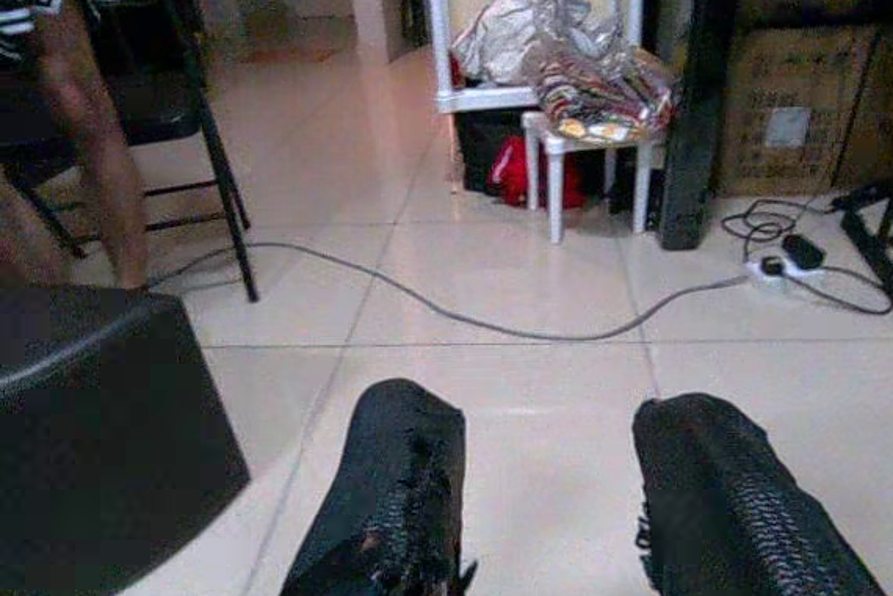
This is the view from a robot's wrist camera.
The breadth of the small white tag at (788, 121) is about 0.10 m.
